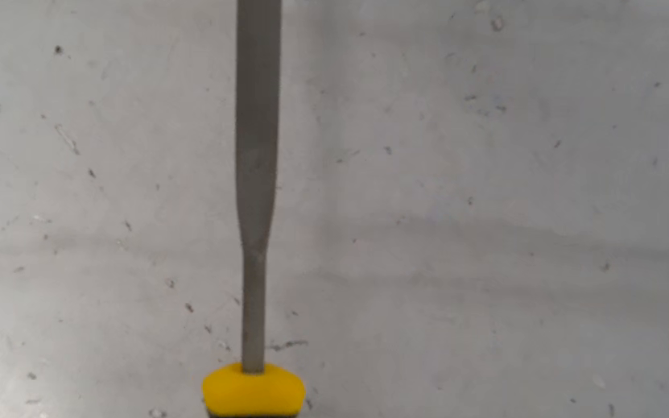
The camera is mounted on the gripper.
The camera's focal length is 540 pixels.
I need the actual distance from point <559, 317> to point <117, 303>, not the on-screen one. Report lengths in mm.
107 mm
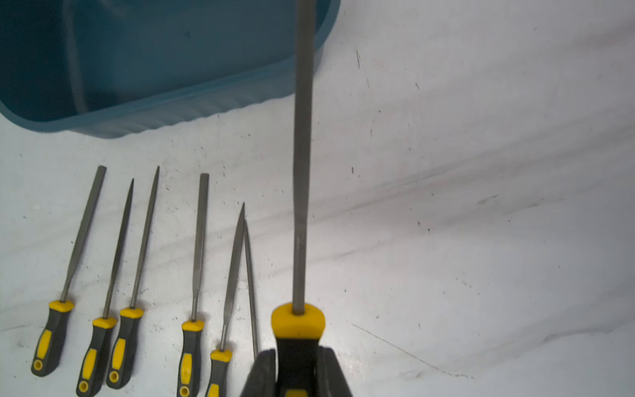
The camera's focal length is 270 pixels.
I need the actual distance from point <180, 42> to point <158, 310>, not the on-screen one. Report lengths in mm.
217 mm
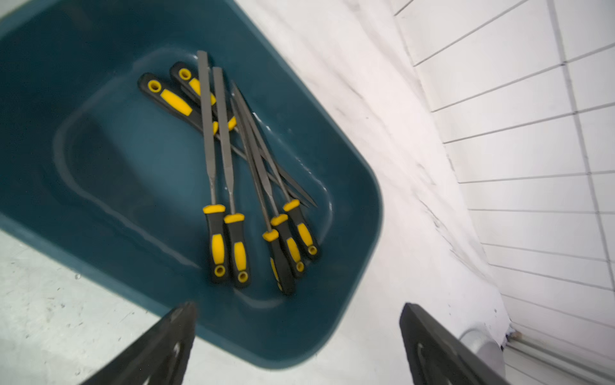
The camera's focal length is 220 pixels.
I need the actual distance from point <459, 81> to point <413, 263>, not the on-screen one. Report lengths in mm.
274 mm
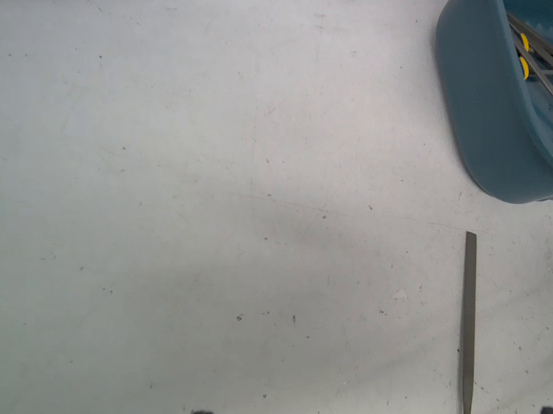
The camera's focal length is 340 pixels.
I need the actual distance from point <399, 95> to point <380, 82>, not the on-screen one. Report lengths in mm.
14 mm
